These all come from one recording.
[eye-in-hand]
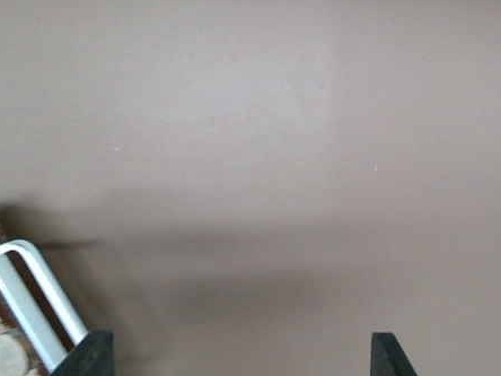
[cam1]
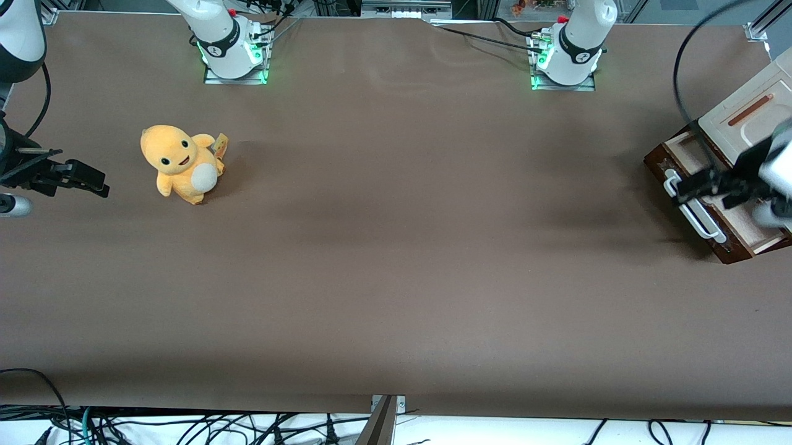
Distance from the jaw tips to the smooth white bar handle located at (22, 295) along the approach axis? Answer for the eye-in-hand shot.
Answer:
8.0 in
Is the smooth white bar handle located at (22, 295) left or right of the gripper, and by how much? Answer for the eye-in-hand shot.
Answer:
Left by 8.0 in
